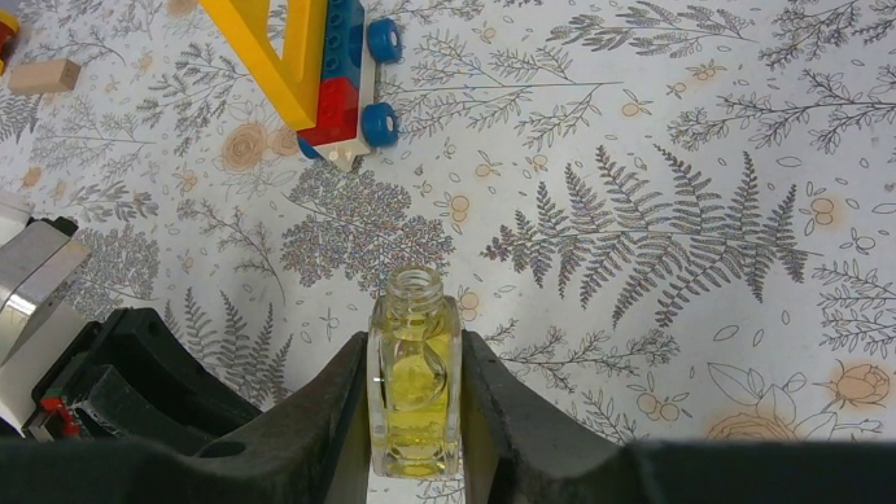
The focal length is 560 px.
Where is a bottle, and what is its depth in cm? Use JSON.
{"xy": [415, 315], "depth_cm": 13.0}
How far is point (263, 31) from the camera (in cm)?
28.3
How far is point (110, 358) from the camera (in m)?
0.250
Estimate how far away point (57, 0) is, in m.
0.561
